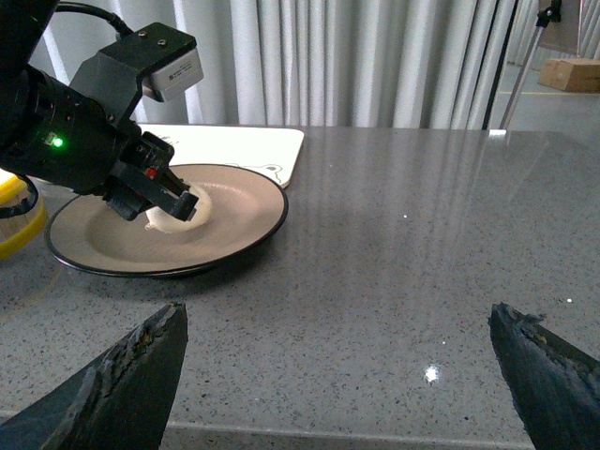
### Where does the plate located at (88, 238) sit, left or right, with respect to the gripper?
left

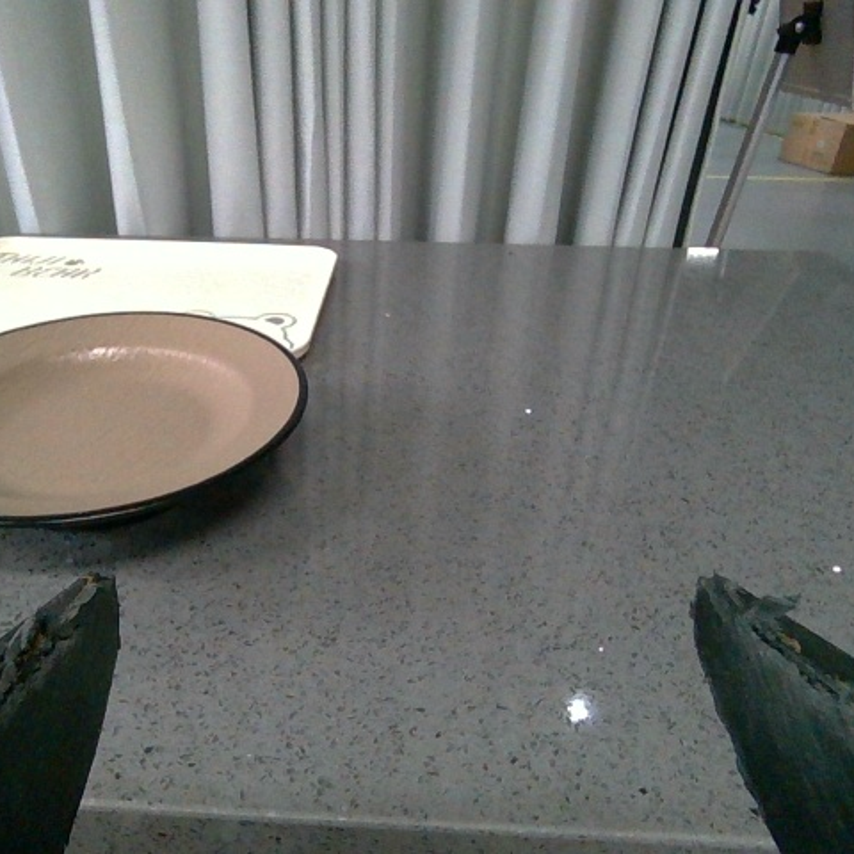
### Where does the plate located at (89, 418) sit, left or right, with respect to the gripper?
left

